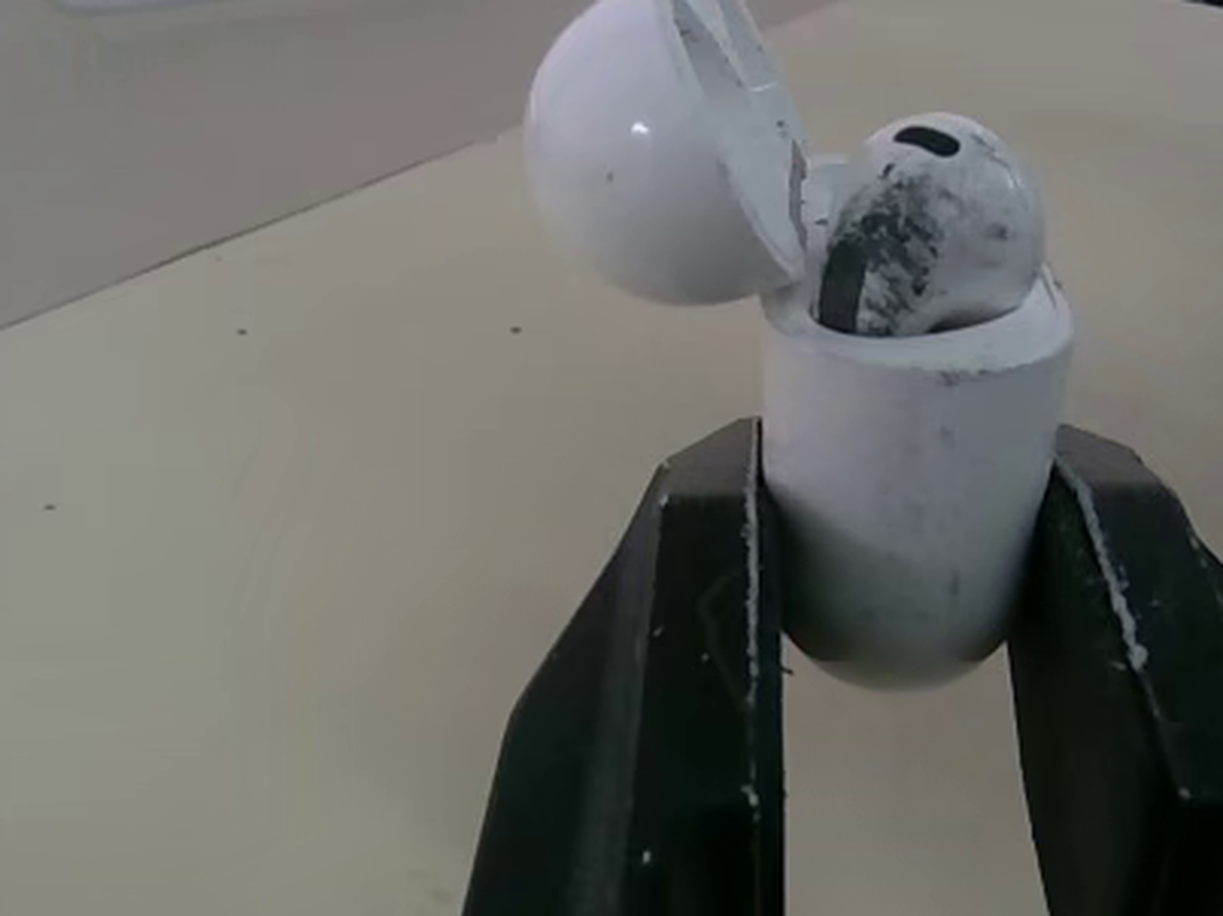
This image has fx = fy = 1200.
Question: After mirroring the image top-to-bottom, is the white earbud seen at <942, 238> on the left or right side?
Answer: Right.

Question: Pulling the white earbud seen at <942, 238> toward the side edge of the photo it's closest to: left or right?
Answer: Right.

